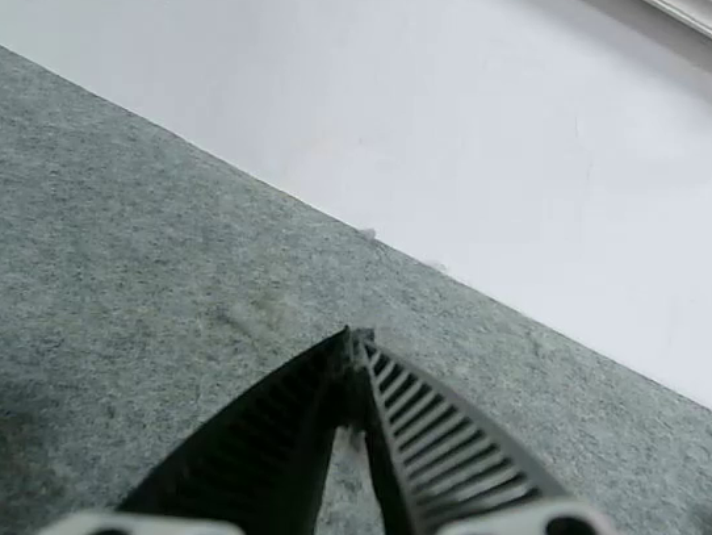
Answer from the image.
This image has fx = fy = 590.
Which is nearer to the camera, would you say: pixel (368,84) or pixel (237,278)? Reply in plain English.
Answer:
When pixel (368,84) and pixel (237,278) are compared by distance to the camera, the closer is pixel (237,278).
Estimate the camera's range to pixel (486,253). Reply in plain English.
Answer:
The estimated depth of pixel (486,253) from the camera is 0.471 meters.
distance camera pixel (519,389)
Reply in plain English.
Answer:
From the lens, pixel (519,389) is about 0.395 meters away.
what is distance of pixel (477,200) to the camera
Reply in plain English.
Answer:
Judging by eye, pixel (477,200) is 0.453 meters from the camera.
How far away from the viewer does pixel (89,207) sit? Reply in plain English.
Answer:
The depth of pixel (89,207) is 0.353 meters.
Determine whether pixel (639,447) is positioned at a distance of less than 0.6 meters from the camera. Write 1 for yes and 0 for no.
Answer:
1
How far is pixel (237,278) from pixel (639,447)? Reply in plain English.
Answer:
Pixel (237,278) and pixel (639,447) are 0.293 meters apart.
